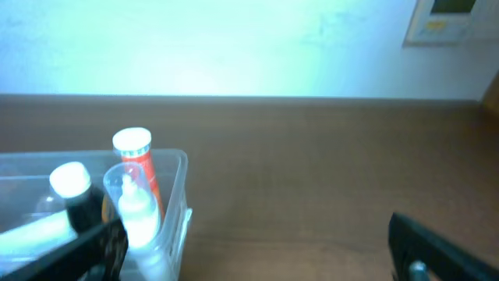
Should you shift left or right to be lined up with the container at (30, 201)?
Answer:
Easy: left.
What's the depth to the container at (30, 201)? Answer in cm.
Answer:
Looks like 32.1 centimetres.
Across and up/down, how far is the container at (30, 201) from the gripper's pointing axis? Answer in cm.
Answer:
The gripper should go 28.0 centimetres to the left and 13.5 centimetres down.
